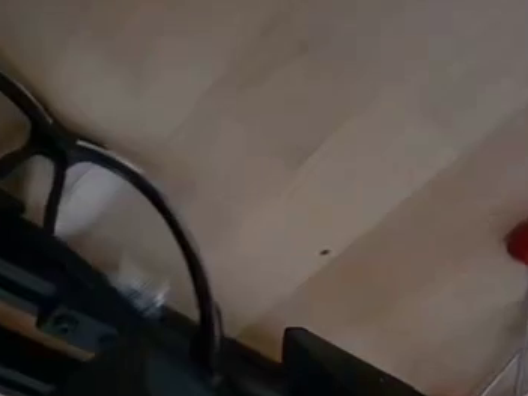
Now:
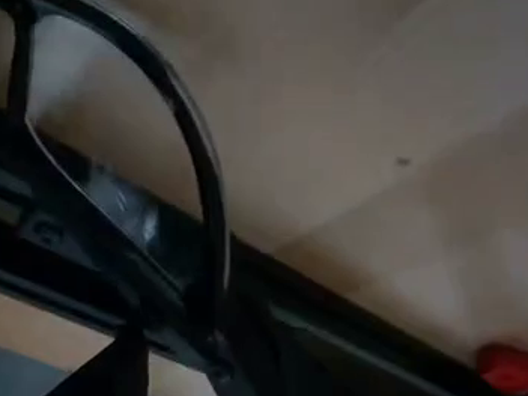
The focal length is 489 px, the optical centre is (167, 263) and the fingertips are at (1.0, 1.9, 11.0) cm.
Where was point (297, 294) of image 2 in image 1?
[257, 366]
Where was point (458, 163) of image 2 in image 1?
[360, 250]
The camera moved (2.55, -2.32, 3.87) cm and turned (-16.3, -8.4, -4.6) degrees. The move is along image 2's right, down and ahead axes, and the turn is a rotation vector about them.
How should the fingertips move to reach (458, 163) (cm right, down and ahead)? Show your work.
Match in image 1: (360, 250)
Lens distortion: small
With the camera's turn undone = (360, 250) rotated by (16.3, 8.4, 4.6) degrees = (467, 120)
Parallax in y = 120 - 163 = -43 px
Pixels from centre = 120 - 263 = -143 px
Depth = (focal length · move down - pixels from centre · move ahead) / parallax = (489 · (-2.32) - (-143) · 3.87) / (-43) = (-1134.48 - (-553.41)) / (-43) = -581.07 / (-43) = 13.5 cm
Right of the camera = (x - centre x) · depth / focal length = (458 - 167) · 13.5 / 489 = 8.0 cm
Down from the camera = (y - centre y) · depth / focal length = (163 - 263) · 13.5 / 489 = -2.8 cm
From the fingertips = (right, down, depth) - fingertips = (8.0, -2.8, 13.5) - (1.0, 1.9, 11.0) = (7.0, -4.7, 2.5) cm
If I closed now, would that point be between the fingertips? no
